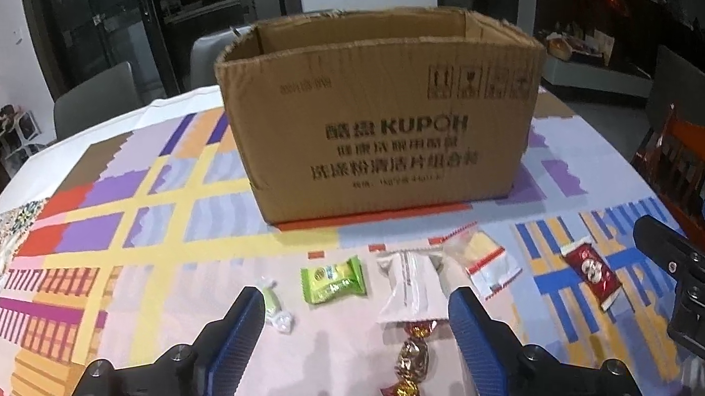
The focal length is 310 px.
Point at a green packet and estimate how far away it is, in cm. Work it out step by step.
Pixel: (324, 282)
Endpoints: (302, 287), (362, 274)
Apparent size = √((362 − 302)² + (287 − 274)²) = 61 px
Real size ≈ 4.5 cm
Depth = focal length × real size ÷ apparent size = 310 × 4.5 ÷ 61 = 22.9 cm
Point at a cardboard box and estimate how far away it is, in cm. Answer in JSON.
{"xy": [360, 112], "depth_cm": 20.0}
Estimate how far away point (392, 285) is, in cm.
20.1
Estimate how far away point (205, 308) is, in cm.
21.9
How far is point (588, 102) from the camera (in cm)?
195.3
